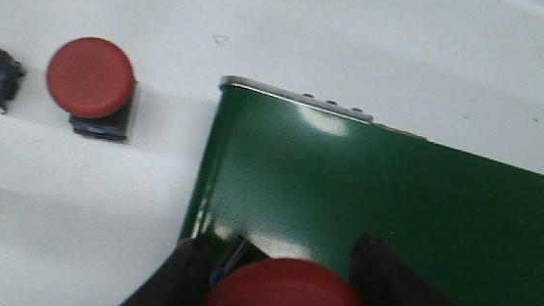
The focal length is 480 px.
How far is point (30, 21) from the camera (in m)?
0.294
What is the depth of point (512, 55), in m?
0.356
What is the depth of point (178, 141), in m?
0.301
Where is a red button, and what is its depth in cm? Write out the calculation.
Pixel: (90, 80)
Endpoints: (53, 96), (128, 59)
Apparent size = sqrt((128 - 53)^2 + (96 - 59)^2) = 84 px
Actual size: about 3.8 cm
Depth = focal length * actual size / apparent size = 480 * 3.8 / 84 = 21.7 cm
